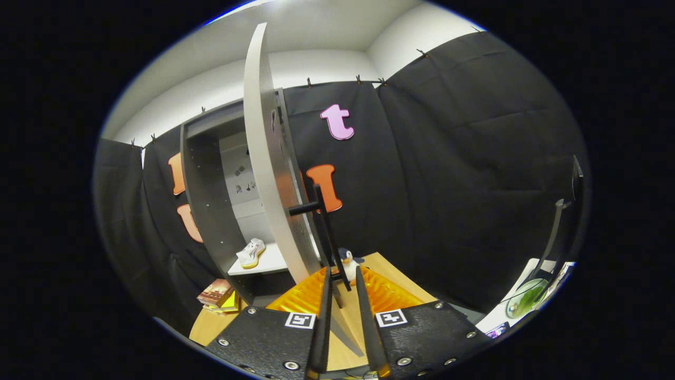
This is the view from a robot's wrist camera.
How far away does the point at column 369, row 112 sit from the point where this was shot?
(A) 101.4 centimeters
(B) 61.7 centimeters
(A)
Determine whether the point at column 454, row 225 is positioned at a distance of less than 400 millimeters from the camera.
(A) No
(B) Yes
(A)
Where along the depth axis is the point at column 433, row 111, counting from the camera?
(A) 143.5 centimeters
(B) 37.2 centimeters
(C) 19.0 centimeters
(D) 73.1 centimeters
(D)
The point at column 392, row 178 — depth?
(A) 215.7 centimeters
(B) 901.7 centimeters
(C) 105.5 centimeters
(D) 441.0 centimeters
(C)
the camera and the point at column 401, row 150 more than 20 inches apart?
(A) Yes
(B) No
(A)
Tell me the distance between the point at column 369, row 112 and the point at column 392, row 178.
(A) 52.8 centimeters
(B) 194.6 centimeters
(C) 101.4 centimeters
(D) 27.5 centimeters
(A)
